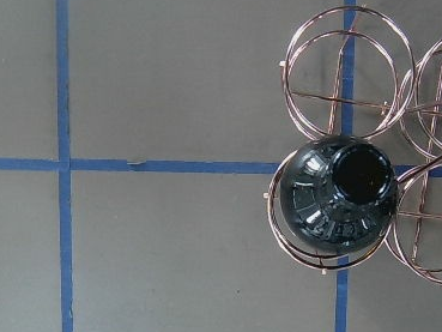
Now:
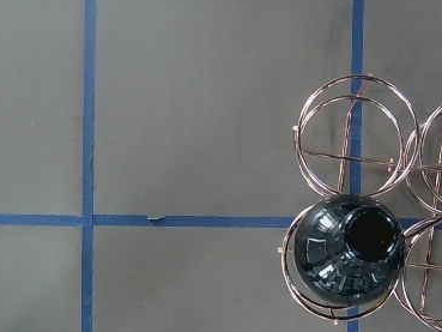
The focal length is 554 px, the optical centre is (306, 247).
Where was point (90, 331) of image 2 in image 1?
[70, 281]
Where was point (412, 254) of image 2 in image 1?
[405, 203]
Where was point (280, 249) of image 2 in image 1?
[266, 195]
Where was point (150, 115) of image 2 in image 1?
[127, 51]
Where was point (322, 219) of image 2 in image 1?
[310, 162]
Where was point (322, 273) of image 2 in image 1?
[310, 219]
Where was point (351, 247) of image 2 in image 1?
[340, 188]
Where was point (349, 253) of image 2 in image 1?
[337, 195]
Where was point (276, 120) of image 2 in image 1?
[262, 57]
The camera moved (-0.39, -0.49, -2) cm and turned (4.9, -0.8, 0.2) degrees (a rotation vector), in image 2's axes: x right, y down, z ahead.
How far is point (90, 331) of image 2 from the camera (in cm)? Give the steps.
Same point in image 1: (70, 281)
Lens distortion: small
Corrected for the turn = (70, 281) rotated by (-4.9, 0.8, -0.2) degrees = (77, 329)
Parallax in x = 77 − 90 = -13 px
Pixels from centre = 77 − 306 = -229 px
Depth = (focal length × move right − pixels from centre × move ahead) / parallax = (554 × (-0.39) − (-229) × (-2)) / (-13) = (-216.06 − 458) / (-13) = -674.06 / (-13) = 51.9 cm
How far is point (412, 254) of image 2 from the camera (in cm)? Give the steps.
Same point in image 1: (405, 203)
Lens distortion: small
Corrected for the turn = (405, 203) rotated by (-4.9, 0.8, -0.2) degrees = (413, 250)
Parallax in y = 250 − 254 = -4 px, too small to triangulate
Depth by eye ≈ 50.5 cm
